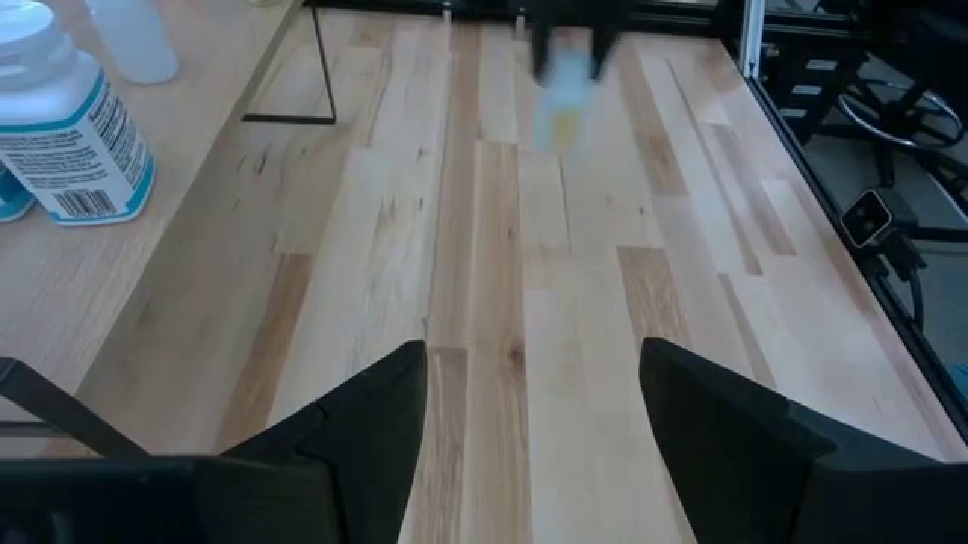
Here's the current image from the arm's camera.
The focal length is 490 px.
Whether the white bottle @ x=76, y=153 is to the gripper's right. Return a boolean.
false
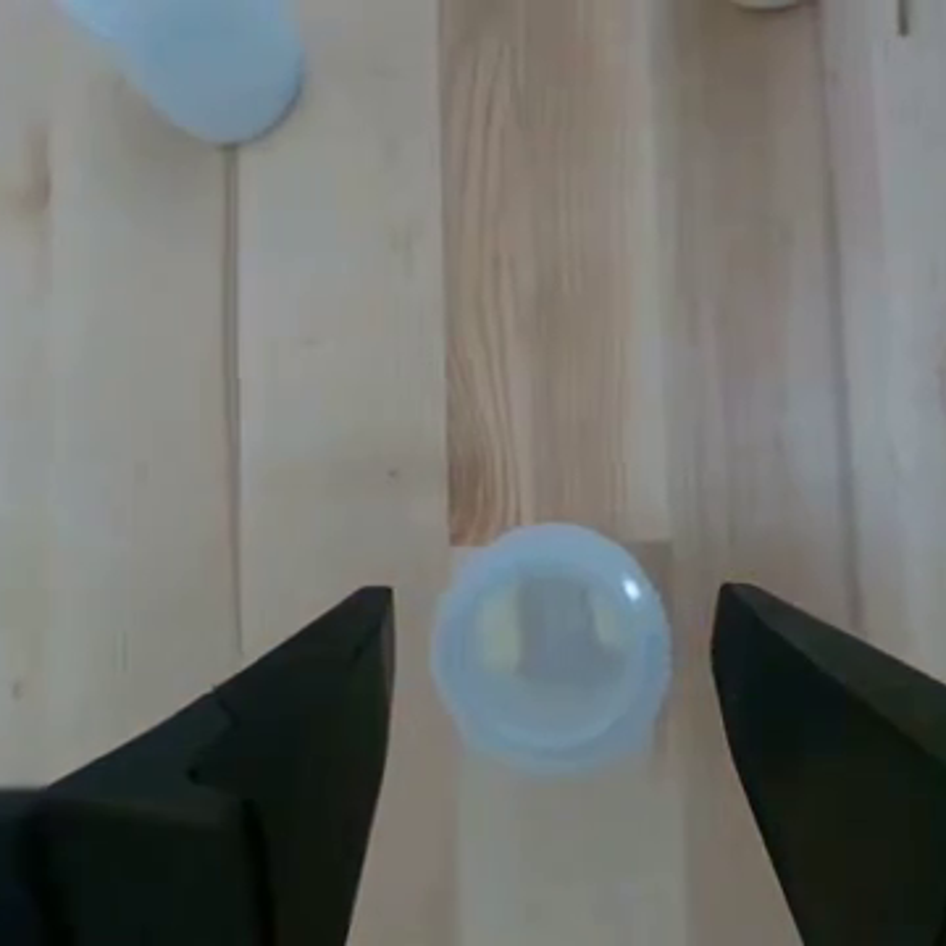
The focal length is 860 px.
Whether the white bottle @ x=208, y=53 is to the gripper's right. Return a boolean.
false
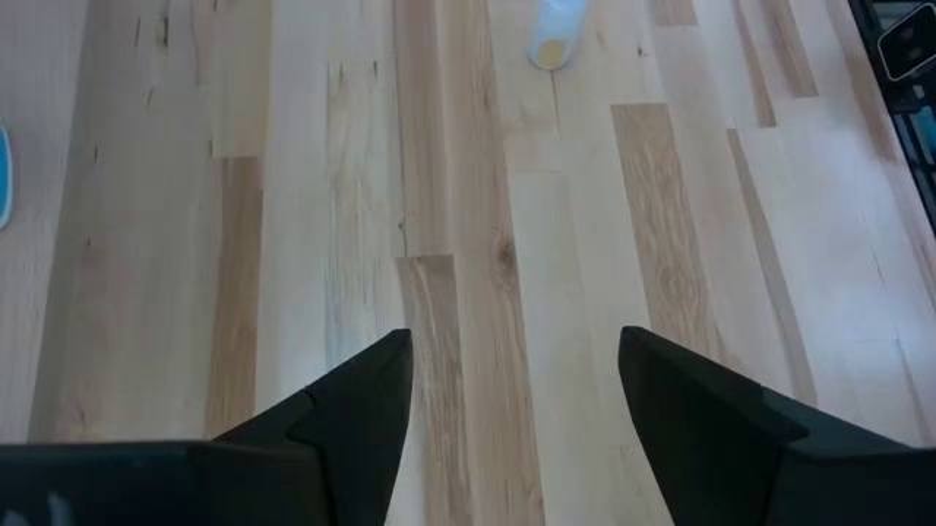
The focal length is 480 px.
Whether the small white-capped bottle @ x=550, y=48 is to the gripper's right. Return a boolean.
true
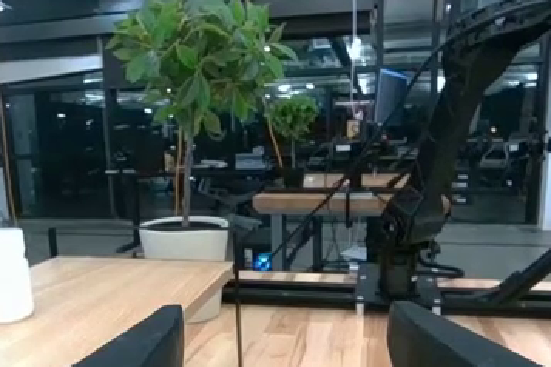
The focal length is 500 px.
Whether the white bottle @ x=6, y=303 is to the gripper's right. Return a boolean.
false
